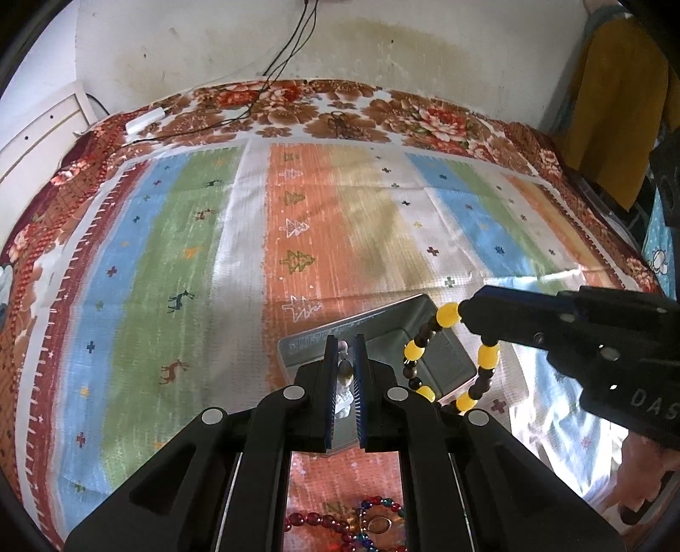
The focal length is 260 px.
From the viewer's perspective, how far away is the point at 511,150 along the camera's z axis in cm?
77.1

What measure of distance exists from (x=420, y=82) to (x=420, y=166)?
20.66 inches

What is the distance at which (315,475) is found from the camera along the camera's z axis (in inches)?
6.96

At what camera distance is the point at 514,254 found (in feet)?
1.297

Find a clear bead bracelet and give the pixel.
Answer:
[343, 397]

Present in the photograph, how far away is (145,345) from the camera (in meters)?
0.216

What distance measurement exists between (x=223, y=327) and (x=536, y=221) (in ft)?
2.267

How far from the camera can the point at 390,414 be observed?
0.236 ft

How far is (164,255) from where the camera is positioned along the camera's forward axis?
292mm

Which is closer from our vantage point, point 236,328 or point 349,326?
point 349,326

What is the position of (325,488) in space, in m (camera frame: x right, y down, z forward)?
(-0.016, 0.177, 0.170)

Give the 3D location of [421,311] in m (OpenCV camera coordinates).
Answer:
(0.073, 0.029, 0.240)

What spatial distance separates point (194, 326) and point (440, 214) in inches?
16.20

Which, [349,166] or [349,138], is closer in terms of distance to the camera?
[349,166]

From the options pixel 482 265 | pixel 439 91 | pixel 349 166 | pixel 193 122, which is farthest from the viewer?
pixel 439 91

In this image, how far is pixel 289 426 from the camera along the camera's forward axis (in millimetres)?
68

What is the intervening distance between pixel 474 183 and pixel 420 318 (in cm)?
48.0

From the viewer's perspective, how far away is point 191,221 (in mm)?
338

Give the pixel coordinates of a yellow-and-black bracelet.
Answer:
[451, 361]
